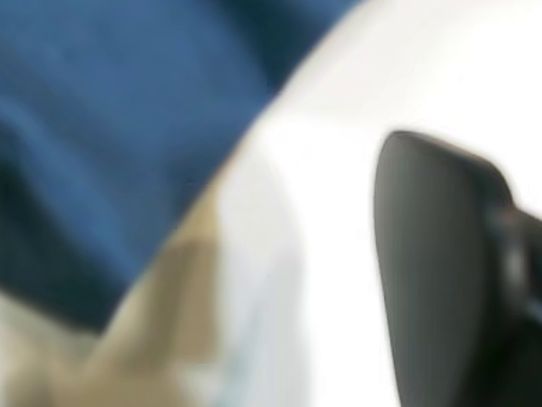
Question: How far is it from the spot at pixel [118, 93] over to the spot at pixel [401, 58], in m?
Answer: Approximately 0.054 meters

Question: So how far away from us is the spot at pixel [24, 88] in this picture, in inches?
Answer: Approximately 4.9 inches

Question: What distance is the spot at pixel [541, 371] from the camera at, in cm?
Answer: Approximately 7.5 centimeters

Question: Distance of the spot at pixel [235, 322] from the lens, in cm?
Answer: Approximately 12.8 centimeters

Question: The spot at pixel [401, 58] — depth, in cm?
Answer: Approximately 14.7 centimeters

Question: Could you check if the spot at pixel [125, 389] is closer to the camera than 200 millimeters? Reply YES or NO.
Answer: YES

